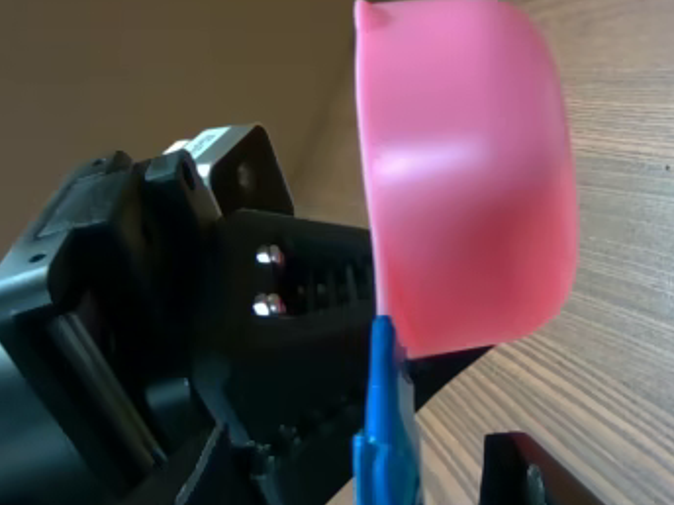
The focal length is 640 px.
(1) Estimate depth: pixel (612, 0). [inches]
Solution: about 16.9in
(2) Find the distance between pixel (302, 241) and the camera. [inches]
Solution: about 6.3in
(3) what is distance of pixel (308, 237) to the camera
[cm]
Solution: about 16.1cm
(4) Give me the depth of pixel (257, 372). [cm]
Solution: about 12.6cm
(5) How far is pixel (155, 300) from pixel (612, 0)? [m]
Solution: about 0.420m
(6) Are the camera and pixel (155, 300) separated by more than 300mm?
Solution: no
